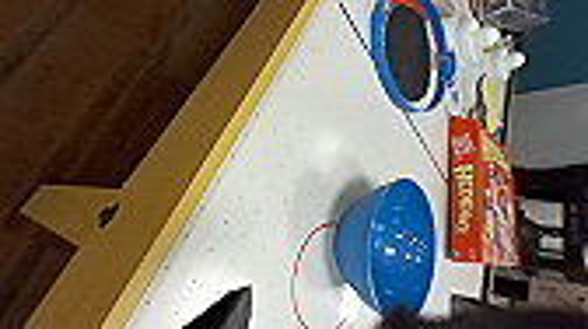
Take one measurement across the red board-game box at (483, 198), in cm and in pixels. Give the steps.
Real size ≈ 24.3 cm
Edges: (483, 131), (483, 260)
Size in the image = 260 - 131 = 129 px
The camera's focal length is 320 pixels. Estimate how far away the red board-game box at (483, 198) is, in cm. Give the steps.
Depth = focal length × real size / size in the image = 320 × 24.3 / 129 = 60.3 cm
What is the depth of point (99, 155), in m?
0.894
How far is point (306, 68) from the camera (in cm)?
35.4
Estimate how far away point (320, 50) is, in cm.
37.4
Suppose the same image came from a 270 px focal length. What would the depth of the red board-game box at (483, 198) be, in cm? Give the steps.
Depth = focal length × real size / size in the image = 270 × 24.3 / 129 = 50.9 cm
